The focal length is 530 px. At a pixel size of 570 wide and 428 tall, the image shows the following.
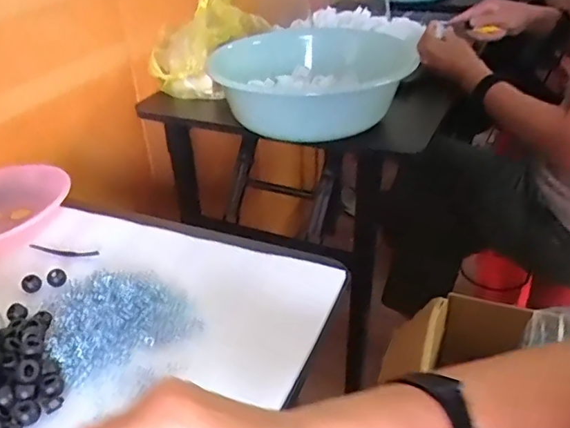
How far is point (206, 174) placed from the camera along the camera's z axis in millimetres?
1335

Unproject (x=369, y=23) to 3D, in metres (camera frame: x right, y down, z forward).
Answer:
(0.164, -0.376, 1.071)

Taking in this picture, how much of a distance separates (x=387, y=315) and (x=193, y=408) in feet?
3.622

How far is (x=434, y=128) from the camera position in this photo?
0.994 m

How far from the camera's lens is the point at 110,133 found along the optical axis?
2.833 feet

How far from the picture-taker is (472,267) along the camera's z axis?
3.792 ft

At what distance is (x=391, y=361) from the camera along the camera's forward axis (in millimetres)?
825

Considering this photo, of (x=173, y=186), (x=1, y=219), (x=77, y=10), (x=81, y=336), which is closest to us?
(x=81, y=336)

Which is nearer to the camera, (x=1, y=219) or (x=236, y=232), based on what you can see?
(x=1, y=219)

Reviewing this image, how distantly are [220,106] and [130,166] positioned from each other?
0.192 meters

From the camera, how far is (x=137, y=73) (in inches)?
35.47

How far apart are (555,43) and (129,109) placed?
0.797 m

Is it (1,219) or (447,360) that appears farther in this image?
(447,360)

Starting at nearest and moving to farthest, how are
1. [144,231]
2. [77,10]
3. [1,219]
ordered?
[144,231]
[1,219]
[77,10]

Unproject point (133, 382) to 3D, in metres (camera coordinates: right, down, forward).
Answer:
(-0.115, 0.128, 0.388)

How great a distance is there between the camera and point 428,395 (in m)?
0.303

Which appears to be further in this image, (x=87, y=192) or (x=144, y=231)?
(x=87, y=192)

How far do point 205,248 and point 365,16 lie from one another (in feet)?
2.360

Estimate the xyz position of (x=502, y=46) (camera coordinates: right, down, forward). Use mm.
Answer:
(426, -329, 1089)

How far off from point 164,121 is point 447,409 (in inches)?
27.51

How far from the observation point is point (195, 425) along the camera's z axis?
0.225 meters

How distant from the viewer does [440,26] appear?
3.152ft

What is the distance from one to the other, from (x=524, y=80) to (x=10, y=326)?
107.1 cm
